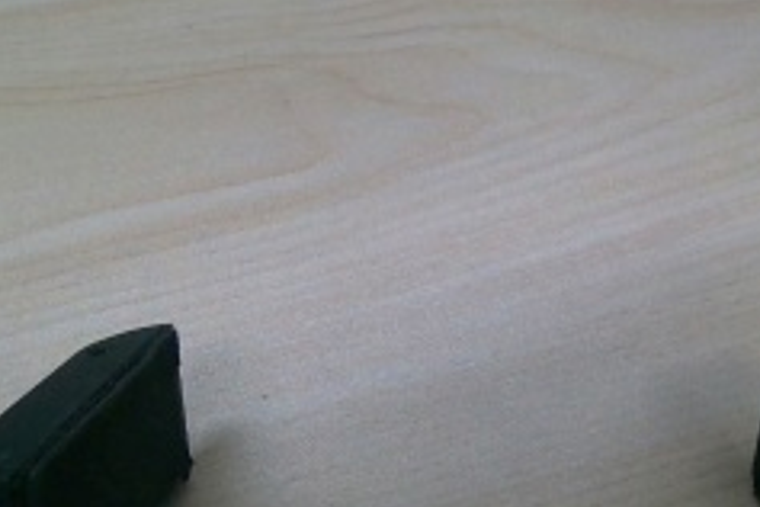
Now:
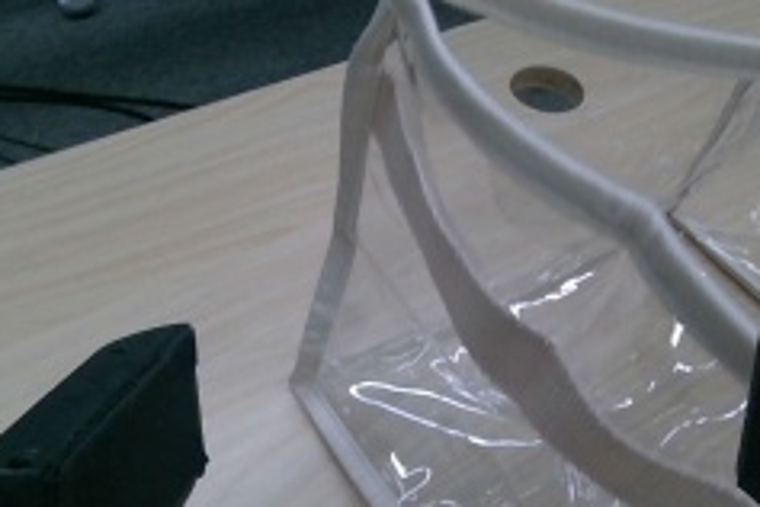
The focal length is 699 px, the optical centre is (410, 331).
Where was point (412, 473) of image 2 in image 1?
out of view
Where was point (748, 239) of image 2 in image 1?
out of view
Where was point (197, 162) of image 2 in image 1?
out of view
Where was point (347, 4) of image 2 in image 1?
out of view
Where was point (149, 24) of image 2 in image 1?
out of view
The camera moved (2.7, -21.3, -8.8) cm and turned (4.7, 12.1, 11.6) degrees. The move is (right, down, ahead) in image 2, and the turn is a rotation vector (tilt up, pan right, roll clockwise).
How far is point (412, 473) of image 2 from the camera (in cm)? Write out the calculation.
In image 1: out of view, so can't triangulate
Depth ≈ 30.9 cm
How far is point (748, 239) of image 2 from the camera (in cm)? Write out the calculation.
In image 1: out of view, so can't triangulate
Depth ≈ 40.4 cm
